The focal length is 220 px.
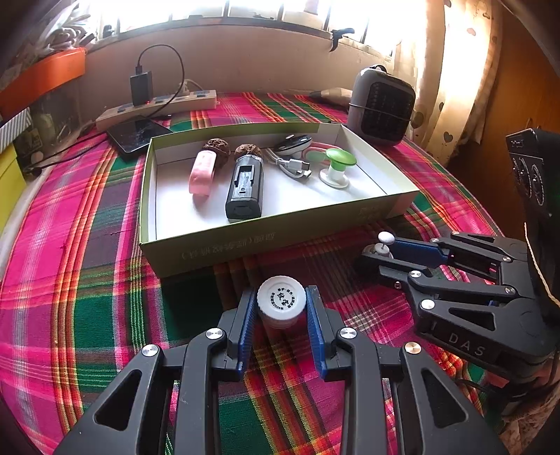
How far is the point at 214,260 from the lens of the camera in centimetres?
13.3

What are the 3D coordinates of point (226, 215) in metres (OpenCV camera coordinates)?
(-0.041, -0.017, 0.161)

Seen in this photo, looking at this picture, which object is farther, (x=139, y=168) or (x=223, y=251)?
(x=139, y=168)

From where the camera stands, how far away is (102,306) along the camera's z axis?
0.337 feet

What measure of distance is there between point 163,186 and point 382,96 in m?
0.334

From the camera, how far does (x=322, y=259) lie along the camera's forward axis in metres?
0.155

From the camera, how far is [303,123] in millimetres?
238

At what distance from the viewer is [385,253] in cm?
14.3

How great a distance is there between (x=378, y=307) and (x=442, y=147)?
958 mm

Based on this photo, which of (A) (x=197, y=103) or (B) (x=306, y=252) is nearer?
(B) (x=306, y=252)

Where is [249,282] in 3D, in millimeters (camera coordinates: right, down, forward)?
(-20, 28, 135)

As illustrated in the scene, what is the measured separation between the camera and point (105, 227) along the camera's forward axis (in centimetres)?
14.2

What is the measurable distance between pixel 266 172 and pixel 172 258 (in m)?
0.136

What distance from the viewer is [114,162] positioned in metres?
0.201

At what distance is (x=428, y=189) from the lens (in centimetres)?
26.6

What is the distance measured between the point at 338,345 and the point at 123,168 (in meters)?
0.269

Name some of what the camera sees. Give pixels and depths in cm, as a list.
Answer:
- white-capped bottle [282, 301]: 11.1 cm

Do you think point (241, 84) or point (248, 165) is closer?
point (248, 165)
